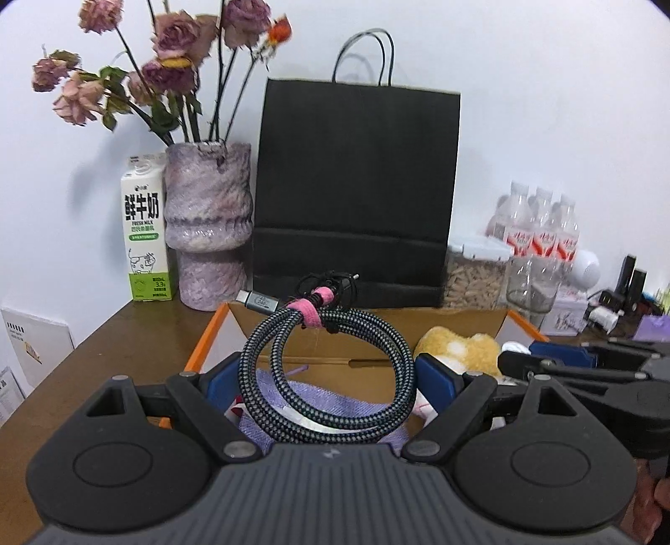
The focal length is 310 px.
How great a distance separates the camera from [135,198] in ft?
1.29

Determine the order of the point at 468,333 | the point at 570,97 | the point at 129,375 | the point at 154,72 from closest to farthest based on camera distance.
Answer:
the point at 154,72, the point at 129,375, the point at 468,333, the point at 570,97

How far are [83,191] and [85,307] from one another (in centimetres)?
27.7

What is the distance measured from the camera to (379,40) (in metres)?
0.39

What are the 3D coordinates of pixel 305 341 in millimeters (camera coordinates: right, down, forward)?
(-30, 66, 334)

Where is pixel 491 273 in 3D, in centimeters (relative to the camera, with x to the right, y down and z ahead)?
(23.1, -1.1, 41.5)

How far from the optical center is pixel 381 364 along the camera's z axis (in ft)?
1.14

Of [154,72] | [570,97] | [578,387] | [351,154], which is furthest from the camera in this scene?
[570,97]

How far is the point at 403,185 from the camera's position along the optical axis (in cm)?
37.6

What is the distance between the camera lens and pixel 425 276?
413mm

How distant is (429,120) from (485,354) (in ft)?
0.93

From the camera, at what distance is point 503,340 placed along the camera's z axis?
13.16 inches

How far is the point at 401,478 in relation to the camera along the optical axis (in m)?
0.05

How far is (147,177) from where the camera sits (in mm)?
389

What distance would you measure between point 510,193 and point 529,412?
49.1 cm

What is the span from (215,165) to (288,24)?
20.1 centimetres

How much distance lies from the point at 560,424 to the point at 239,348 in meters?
0.29

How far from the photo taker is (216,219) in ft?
1.27

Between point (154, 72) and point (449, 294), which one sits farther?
point (449, 294)

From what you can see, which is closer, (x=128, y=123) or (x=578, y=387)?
(x=578, y=387)

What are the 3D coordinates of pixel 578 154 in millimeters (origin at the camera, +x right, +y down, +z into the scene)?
(487, -251, 440)

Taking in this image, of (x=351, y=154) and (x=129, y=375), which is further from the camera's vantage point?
(x=351, y=154)

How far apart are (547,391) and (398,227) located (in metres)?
0.33
